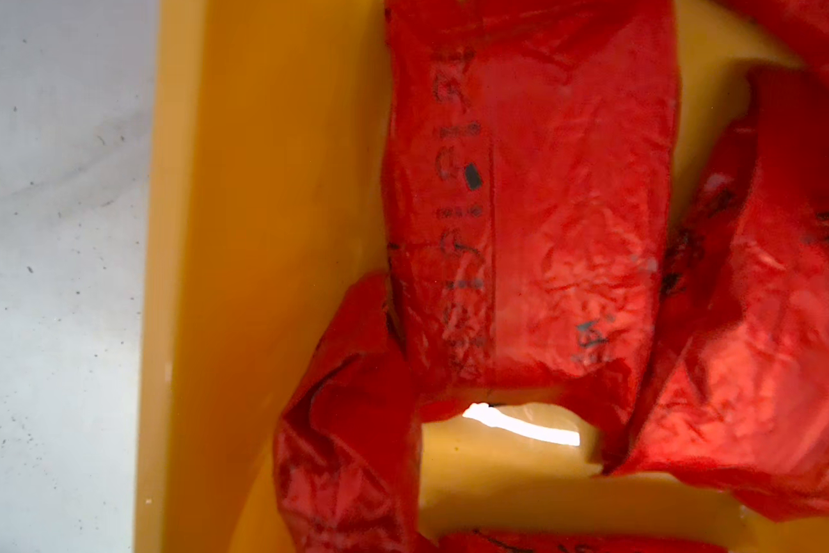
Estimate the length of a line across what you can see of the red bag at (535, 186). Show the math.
Actual span: about 5.7 cm
Opposite edges: (382, 184), (668, 189)
Span in the image = sqrt((668 - 382)^2 + (189 - 184)^2) = 286 px
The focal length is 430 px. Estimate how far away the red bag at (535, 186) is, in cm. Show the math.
Distance = focal length * actual span / span in the image = 430 * 5.7 / 286 = 8.6 cm
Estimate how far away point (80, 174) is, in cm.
12.3
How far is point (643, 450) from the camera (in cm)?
10.5
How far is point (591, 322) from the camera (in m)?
0.094
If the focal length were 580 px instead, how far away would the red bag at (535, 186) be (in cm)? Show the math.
Distance = focal length * actual span / span in the image = 580 * 5.7 / 286 = 11.6 cm
